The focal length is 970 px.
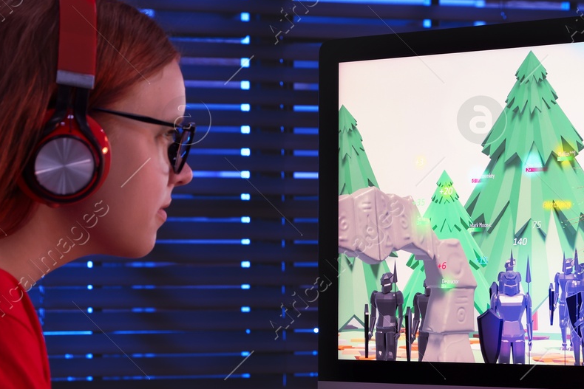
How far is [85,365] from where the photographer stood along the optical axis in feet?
6.21

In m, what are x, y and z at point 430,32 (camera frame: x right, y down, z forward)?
(0.18, -0.21, 1.25)

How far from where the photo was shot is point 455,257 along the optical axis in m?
1.20

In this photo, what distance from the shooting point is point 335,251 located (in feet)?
4.24

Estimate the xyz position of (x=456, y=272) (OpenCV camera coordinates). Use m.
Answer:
(0.21, 0.10, 1.20)

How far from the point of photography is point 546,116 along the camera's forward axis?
45.6 inches

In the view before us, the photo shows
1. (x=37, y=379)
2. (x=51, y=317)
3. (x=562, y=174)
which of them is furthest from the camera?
(x=51, y=317)

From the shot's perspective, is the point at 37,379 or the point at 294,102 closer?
the point at 37,379

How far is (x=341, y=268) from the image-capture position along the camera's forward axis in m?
1.29

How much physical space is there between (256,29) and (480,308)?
1.02 meters

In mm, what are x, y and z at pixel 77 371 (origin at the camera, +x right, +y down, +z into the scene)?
(-415, 344, 1884)

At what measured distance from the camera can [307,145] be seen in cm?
202

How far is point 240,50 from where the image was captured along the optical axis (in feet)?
6.62

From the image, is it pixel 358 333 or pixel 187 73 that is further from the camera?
pixel 187 73

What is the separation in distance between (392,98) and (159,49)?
410mm

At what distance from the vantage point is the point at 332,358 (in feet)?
4.17

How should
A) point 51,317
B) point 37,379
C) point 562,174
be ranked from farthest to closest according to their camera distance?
point 51,317 > point 562,174 > point 37,379

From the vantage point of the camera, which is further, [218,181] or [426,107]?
[218,181]

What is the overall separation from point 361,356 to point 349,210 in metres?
0.19

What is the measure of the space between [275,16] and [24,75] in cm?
125

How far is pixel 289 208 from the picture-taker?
2.00m

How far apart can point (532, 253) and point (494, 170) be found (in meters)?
0.11

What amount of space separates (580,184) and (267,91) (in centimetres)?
99
